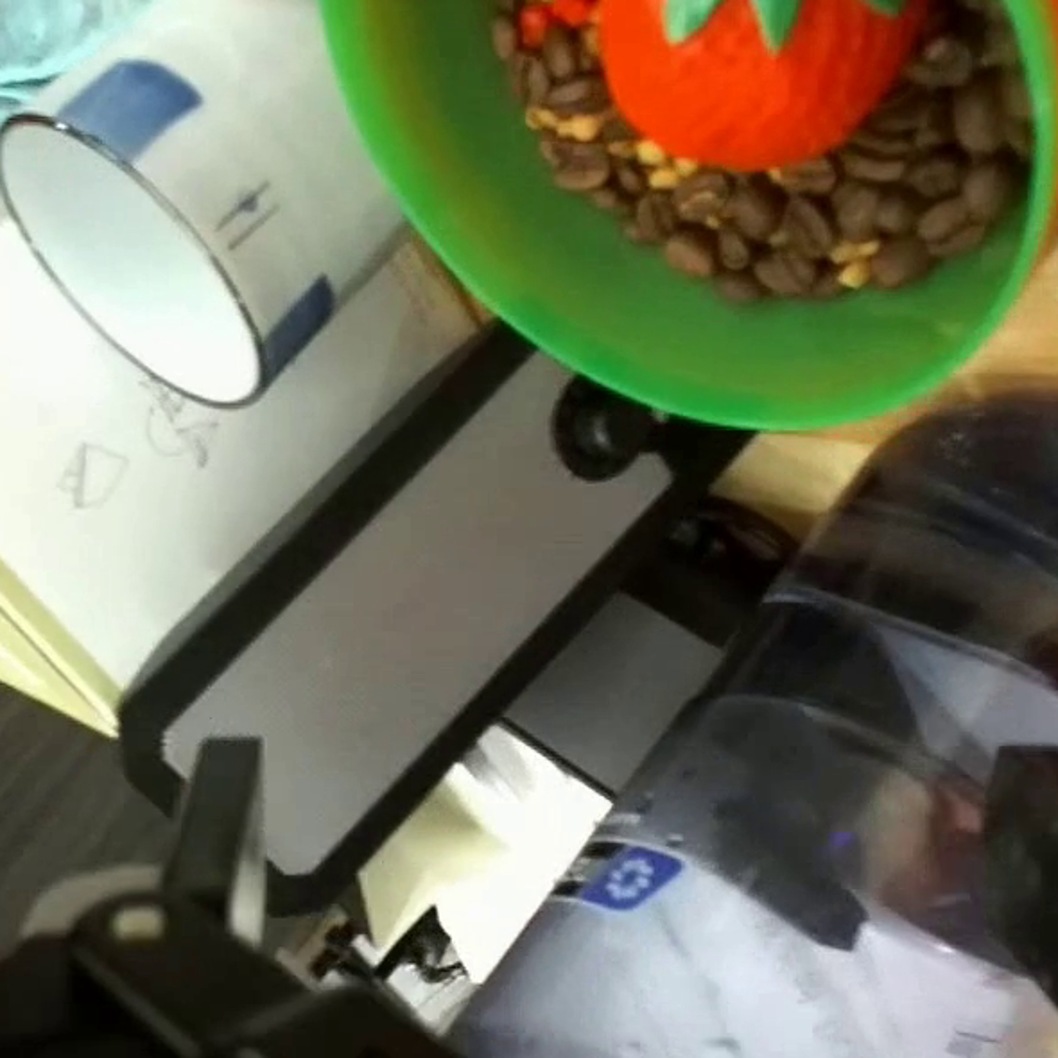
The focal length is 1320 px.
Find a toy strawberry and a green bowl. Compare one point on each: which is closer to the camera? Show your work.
Toy strawberry: at (752, 78), depth: about 17.2 cm
Green bowl: at (784, 364), depth: about 22.7 cm
Depths: 17.2 < 22.7
Closer: toy strawberry
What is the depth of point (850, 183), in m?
0.21
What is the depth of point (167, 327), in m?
0.28
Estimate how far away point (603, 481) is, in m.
0.29
